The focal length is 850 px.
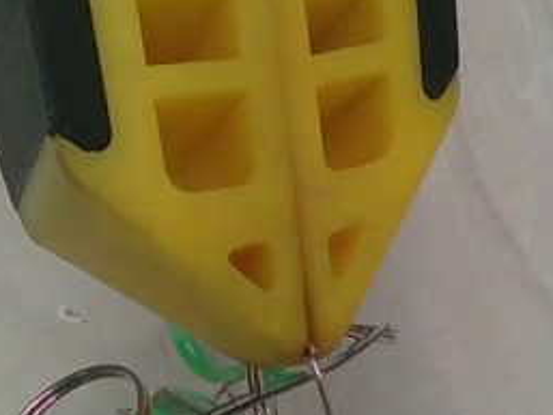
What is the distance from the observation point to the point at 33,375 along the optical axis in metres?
0.291

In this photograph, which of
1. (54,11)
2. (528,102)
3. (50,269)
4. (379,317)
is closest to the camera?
(54,11)

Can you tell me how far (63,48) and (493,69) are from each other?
415 mm

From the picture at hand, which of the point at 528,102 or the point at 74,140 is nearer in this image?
the point at 74,140

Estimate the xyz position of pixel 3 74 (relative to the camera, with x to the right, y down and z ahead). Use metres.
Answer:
(-0.032, -0.015, 0.100)

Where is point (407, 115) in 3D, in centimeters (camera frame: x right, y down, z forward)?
(1.6, -1.1, 10.0)

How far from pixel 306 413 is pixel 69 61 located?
0.273m

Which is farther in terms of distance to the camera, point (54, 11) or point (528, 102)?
point (528, 102)

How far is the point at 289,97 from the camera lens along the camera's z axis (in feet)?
0.307

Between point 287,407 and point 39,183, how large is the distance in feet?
0.828

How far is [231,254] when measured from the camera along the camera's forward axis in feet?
0.308

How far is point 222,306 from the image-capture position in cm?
9.5

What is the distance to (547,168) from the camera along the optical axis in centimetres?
46.0

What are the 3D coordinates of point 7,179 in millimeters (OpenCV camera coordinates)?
(-35, -4, 114)

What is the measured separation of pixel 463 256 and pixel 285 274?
0.324m

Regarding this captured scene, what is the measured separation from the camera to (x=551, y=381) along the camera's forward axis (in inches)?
15.96

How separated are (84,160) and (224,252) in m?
0.018

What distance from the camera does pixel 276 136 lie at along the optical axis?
94 mm

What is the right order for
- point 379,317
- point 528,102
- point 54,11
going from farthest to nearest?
1. point 528,102
2. point 379,317
3. point 54,11

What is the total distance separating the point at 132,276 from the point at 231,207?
0.057ft

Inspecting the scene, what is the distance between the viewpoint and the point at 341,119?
10.5cm

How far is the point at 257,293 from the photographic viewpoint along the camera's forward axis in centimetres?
9.5
